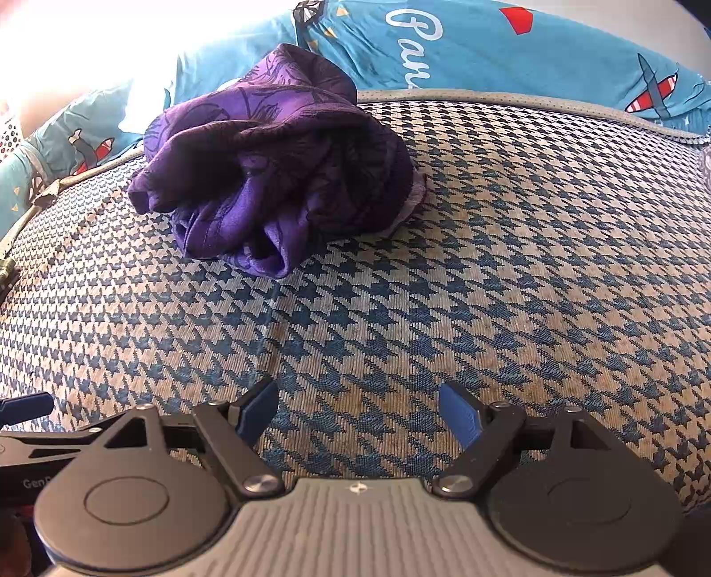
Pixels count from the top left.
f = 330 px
Prompt: The spot at [413, 221] or the spot at [562, 279], farther from camera?
[1] the spot at [562, 279]
[2] the spot at [413, 221]
Response: 2

Prompt: Guess how far the spot at [213, 310] is from the lens.
[1] 5.8 centimetres
[2] 22.2 centimetres
[3] 11.4 centimetres
Response: 2

Prompt: how much behind the spot at [288, 141] is the spot at [324, 47]
[1] 20.5 centimetres
[2] 12.6 centimetres
Response: 1

Prompt: What depth would a depth sensor at the camera report for the spot at [212, 272]?
[1] 41.8 centimetres
[2] 25.0 centimetres
Response: 2

Prompt: Measure how far the spot at [562, 279] and the spot at [288, 141] are from each other.
[1] 35.1 centimetres
[2] 20.3 centimetres
Response: 2

